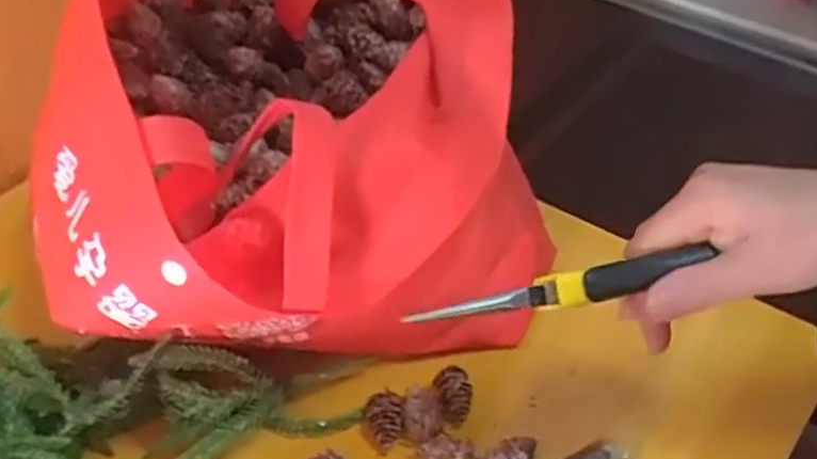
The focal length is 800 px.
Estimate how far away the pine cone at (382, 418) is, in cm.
48.3
